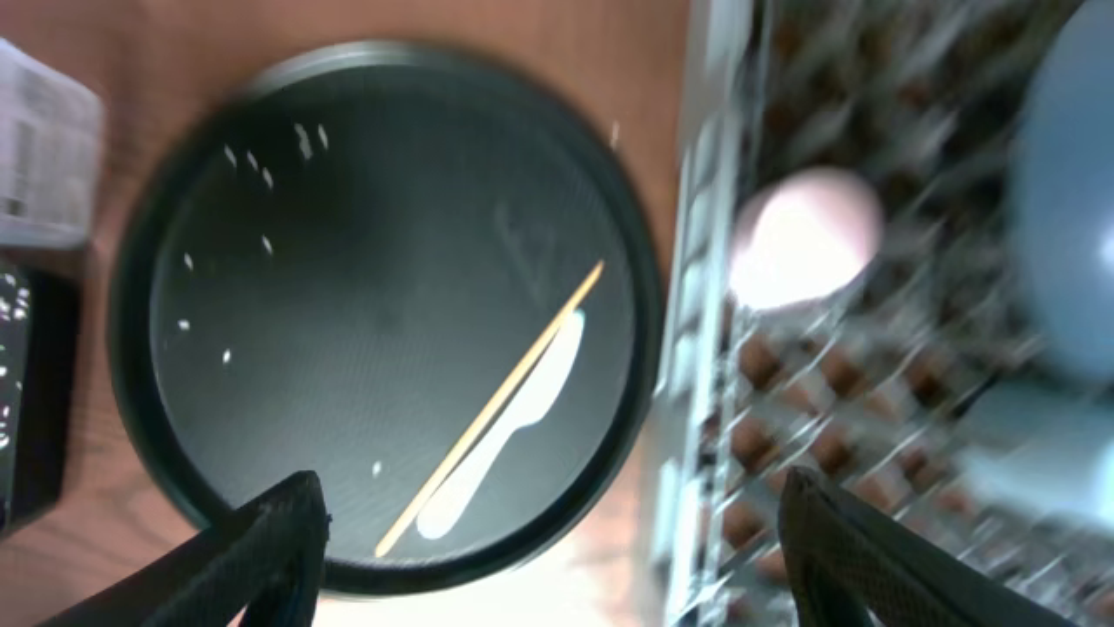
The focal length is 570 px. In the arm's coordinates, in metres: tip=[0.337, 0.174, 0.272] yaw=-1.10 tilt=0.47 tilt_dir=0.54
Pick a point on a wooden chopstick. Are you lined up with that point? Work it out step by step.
Wooden chopstick: pixel (543, 340)
Spot straight below the gripper: (568, 380)
Error right in the picture ≈ -0.016 m
Error up in the picture ≈ 0.025 m
Picture right, in the arm's axes = (cos(yaw), sin(yaw)) = (cos(-1.10), sin(-1.10)) = (0.454, -0.891)
Picture up, in the arm's axes = (-sin(yaw), cos(yaw)) = (0.891, 0.454)
Move = error right × picture right + error up × picture up = -0.016 × (0.454, -0.891) + 0.025 × (0.891, 0.454) = (0.015, 0.026) m
New position = tip + move = (0.337, 0.174) + (0.015, 0.026) = (0.352, 0.200) m
Length of the move = √(0.015² + 0.026²) = 0.030 m
Lined up (within 0.02 m)? 0.030 ≥ 0.02, so no
